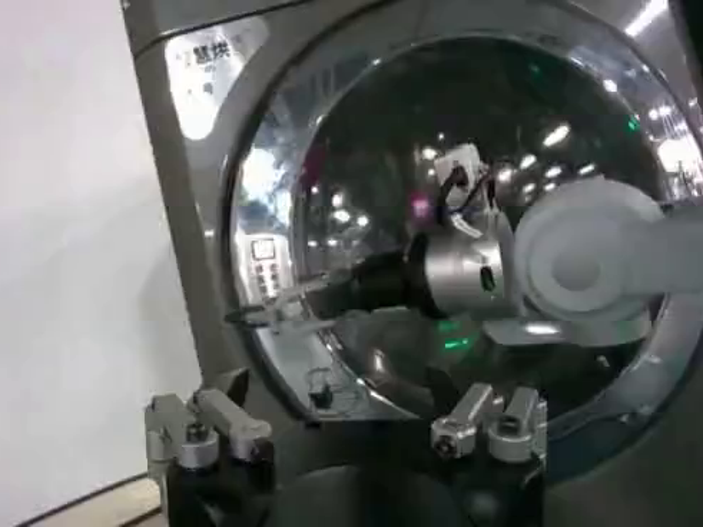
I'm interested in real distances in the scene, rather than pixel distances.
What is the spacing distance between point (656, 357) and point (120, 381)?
4.157 ft

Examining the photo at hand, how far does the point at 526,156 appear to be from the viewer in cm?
54.7

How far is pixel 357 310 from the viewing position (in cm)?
38.7

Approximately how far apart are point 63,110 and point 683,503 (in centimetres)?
159.4

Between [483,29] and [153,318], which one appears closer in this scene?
[483,29]

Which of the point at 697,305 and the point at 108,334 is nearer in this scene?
the point at 697,305

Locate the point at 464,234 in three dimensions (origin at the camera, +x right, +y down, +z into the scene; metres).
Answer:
(0.076, -0.020, 0.326)

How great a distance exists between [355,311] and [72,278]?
1.21 meters

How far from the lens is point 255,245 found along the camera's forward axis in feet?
1.62

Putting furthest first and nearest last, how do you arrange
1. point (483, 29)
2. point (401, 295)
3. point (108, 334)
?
point (108, 334)
point (483, 29)
point (401, 295)

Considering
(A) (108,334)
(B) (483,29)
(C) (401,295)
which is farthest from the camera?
(A) (108,334)

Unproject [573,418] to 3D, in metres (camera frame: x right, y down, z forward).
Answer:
(0.235, 0.165, 0.519)

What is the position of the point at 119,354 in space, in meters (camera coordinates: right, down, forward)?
(-0.661, 0.259, 1.295)

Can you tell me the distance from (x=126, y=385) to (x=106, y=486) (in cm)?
28.8

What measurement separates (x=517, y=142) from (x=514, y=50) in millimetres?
96

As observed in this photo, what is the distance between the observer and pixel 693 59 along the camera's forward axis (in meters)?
0.60

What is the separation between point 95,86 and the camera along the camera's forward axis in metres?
1.32

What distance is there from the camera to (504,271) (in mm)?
310

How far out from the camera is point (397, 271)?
0.36m

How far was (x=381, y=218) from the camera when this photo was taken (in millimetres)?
524

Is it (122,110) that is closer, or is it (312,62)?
(312,62)

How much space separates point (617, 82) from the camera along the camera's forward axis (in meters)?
0.52

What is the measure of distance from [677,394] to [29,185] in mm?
1541
